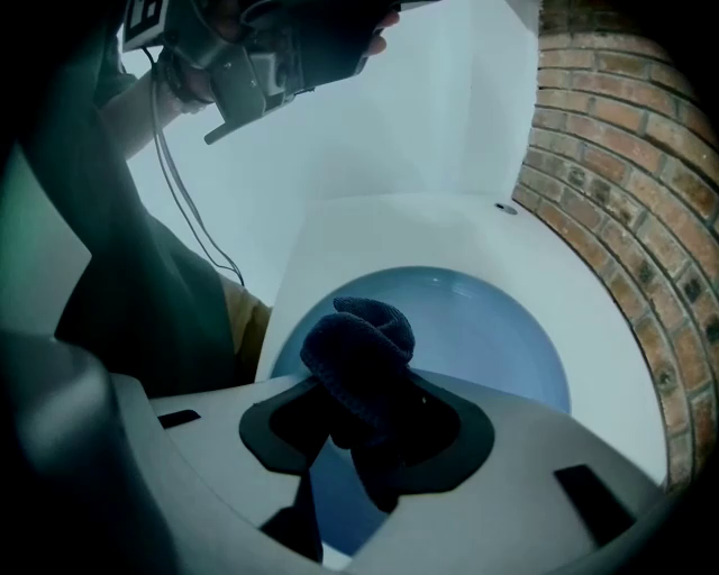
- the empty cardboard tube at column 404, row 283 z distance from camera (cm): No empty cardboard tube visible.
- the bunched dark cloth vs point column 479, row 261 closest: bunched dark cloth
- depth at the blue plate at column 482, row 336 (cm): 15
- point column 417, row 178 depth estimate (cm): 39
